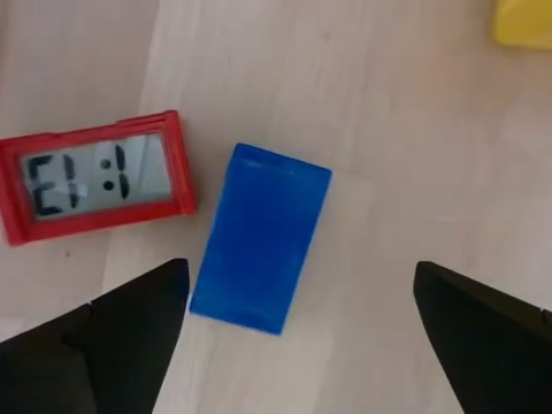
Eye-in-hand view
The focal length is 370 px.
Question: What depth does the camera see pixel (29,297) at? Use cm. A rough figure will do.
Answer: 14 centimetres

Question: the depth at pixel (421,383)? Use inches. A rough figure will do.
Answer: 6 inches

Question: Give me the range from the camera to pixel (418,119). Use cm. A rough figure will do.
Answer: 15 centimetres

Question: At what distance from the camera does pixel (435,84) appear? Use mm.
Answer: 148 millimetres

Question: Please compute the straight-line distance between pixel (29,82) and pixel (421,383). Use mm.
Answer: 196 millimetres

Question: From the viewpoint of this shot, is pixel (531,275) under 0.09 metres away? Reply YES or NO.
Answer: NO

